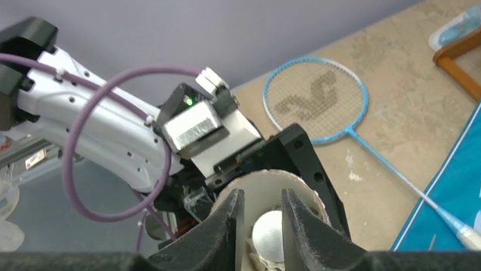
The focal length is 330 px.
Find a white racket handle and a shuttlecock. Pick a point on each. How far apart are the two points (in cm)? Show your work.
White racket handle: pixel (471, 238), depth: about 46.3 cm
Shuttlecock: pixel (267, 227), depth: about 16.3 cm
Difference in the image plane: about 30.0 cm
Depth difference = 46.3 - 16.3 = 30.0 cm
Total distance = sqrt(difference in the image plane^2 + depth difference^2) = sqrt(30.0^2 + 30.0^2) = 42.4 cm
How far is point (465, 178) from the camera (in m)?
0.508
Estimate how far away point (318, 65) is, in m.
0.734
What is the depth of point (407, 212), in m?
0.532
